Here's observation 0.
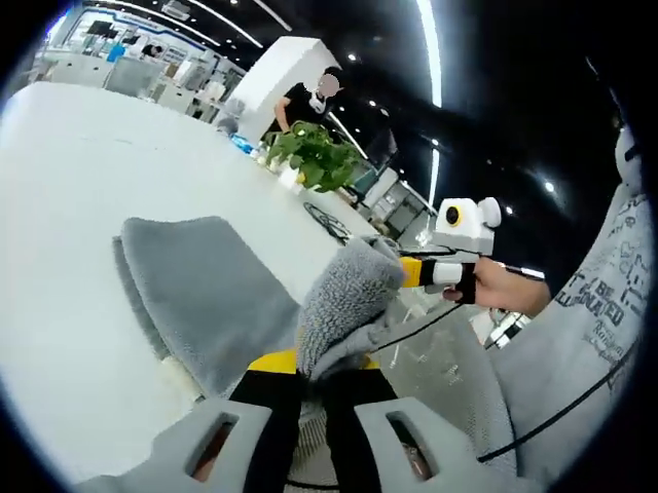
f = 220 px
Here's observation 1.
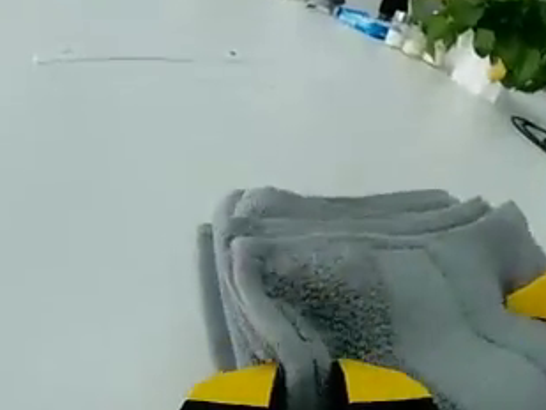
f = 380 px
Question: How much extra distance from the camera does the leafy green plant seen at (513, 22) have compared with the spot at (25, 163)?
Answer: 325 mm.

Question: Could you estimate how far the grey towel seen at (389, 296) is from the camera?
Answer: 134 mm.

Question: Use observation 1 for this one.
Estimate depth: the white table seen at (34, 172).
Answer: 196 mm.

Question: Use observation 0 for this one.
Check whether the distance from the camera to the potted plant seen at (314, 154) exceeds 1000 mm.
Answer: No.

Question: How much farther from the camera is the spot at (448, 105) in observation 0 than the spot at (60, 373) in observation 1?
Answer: 2218 mm.

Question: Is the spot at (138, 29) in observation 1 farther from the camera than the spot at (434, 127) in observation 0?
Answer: No.

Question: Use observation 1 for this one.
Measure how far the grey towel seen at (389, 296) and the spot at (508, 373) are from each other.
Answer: 64 mm.

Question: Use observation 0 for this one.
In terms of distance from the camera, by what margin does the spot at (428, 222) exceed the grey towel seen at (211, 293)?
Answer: 5334 mm.

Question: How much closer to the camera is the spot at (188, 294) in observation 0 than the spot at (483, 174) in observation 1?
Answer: 181 mm.

